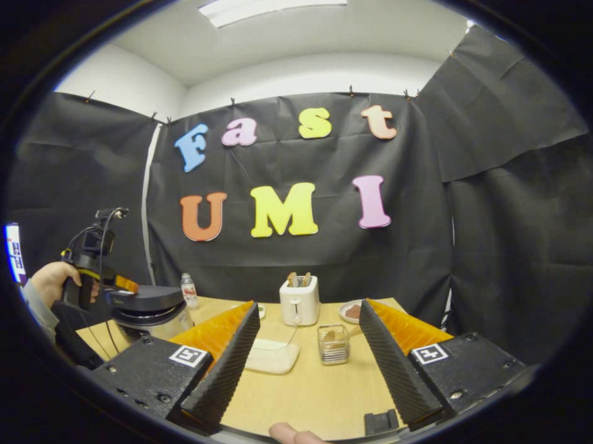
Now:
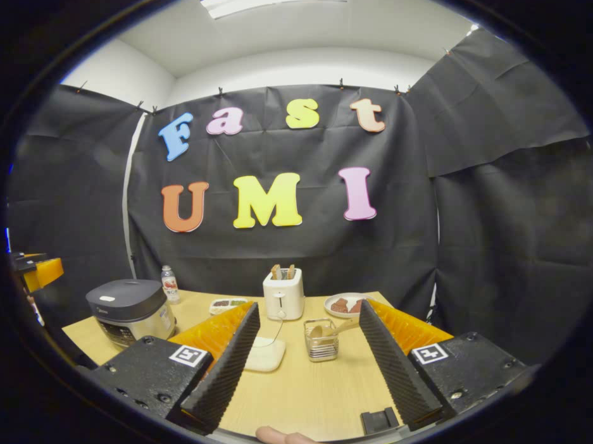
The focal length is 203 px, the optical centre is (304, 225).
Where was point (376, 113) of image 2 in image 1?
[387, 120]
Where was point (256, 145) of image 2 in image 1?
[271, 155]
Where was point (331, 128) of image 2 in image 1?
[344, 136]
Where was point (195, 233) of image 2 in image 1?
[213, 242]
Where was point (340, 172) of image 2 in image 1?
[354, 181]
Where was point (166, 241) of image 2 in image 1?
[185, 249]
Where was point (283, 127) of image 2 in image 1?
[297, 137]
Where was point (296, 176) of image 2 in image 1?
[311, 186]
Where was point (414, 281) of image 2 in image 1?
[429, 287]
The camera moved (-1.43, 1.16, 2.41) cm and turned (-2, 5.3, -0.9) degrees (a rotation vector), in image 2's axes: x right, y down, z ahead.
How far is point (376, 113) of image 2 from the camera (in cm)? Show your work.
In image 1: (387, 120)
Lens distortion: too large to triangulate
Depth by eye ≈ 106.4 cm
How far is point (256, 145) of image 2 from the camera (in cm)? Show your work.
In image 1: (271, 155)
Lens distortion: too large to triangulate
Depth by eye ≈ 104.9 cm
